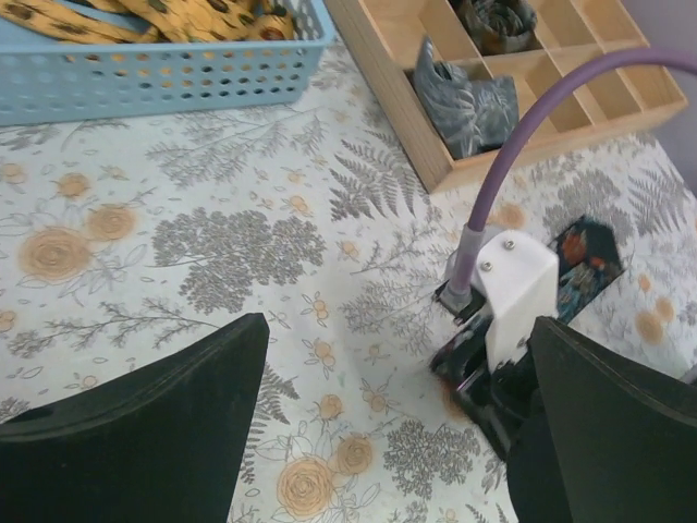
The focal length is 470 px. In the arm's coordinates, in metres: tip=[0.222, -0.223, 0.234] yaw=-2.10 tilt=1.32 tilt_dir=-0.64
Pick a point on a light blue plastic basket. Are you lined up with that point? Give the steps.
Light blue plastic basket: at (23, 78)
Where the gripper would land if it went straight down: (282, 412)
Offset right in the image ≈ -0.198 m
Offset up in the image ≈ 0.192 m
Image right, in the arm's axes = (cos(yaw), sin(yaw)) = (cos(-2.10), sin(-2.10)) = (-0.505, -0.863)
Image up, in the arm's axes = (-sin(yaw), cos(yaw)) = (0.863, -0.505)
Move = offset right · image right + offset up · image up = -0.198 · (-0.505, -0.863) + 0.192 · (0.863, -0.505) = (0.266, 0.074) m
Goal = tip + move = (0.222, -0.223) + (0.266, 0.074) = (0.488, -0.149) m
Distance to move = √(0.266² + 0.074²) = 0.276 m
Lined up (within 0.02 m)? 0.276 ≥ 0.02, so no
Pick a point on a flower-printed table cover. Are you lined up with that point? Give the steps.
Flower-printed table cover: at (138, 228)
Where the gripper would land if it went straight down: (282, 412)
Offset right in the image ≈ -0.121 m
Offset up in the image ≈ 0.126 m
Image right, in the arm's axes = (cos(yaw), sin(yaw)) = (cos(-2.10), sin(-2.10)) = (-0.505, -0.863)
Image up, in the arm's axes = (-sin(yaw), cos(yaw)) = (0.863, -0.505)
Move = offset right · image right + offset up · image up = -0.121 · (-0.505, -0.863) + 0.126 · (0.863, -0.505) = (0.170, 0.041) m
Goal = tip + move = (0.222, -0.223) + (0.170, 0.041) = (0.392, -0.182) m
Distance to move = √(0.170² + 0.041²) = 0.175 m
Lined up (within 0.02 m)? 0.175 ≥ 0.02, so no
